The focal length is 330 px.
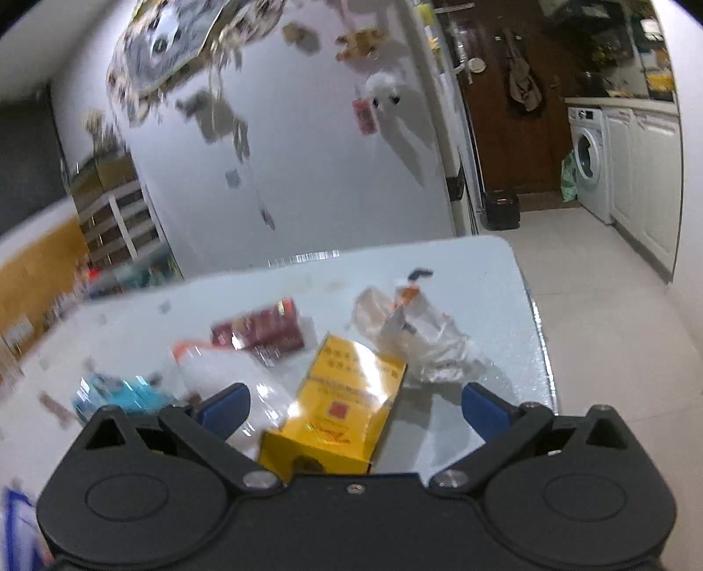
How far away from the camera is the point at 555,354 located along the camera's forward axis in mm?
1077

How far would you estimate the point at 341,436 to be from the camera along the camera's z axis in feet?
0.468

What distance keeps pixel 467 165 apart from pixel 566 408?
2.075m

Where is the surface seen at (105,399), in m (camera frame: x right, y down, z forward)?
(-0.212, 0.079, 0.203)

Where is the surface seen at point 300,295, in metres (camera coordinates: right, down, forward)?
(-0.066, -0.010, 0.362)

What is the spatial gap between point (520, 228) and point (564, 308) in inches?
39.83

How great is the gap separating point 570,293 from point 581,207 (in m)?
1.340

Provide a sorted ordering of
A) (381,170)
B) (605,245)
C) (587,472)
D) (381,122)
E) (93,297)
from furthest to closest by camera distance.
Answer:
(605,245) > (93,297) > (381,170) > (381,122) > (587,472)

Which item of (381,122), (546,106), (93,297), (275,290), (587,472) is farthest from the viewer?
(546,106)

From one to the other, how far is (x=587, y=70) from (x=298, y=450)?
10.698 ft

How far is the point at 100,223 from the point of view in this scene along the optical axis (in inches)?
38.13

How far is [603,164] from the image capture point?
1550 mm

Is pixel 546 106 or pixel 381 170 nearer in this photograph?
pixel 381 170

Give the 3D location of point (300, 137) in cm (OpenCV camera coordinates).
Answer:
(-17.1, -48.5, 84.8)

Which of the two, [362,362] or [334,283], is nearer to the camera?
[362,362]

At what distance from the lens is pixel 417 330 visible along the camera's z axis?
201 millimetres

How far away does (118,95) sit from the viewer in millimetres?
852

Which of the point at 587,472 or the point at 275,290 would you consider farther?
the point at 275,290

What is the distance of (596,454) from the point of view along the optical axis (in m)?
0.053

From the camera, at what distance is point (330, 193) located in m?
0.929

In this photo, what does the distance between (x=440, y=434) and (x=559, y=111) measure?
9.943 ft

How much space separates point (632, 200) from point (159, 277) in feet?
8.071

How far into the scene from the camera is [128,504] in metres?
0.039
